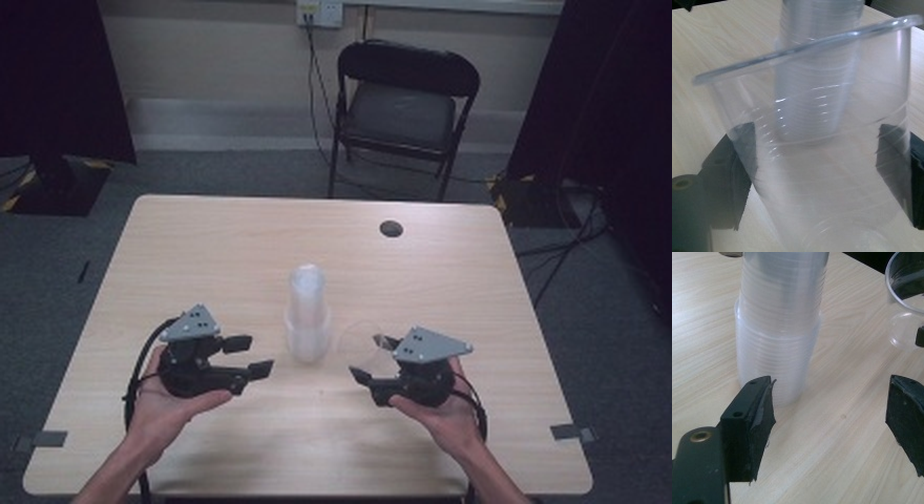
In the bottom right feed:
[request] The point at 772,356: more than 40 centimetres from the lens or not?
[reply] no
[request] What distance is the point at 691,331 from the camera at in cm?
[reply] 28.8 centimetres
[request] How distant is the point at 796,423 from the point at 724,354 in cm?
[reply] 12.0 centimetres
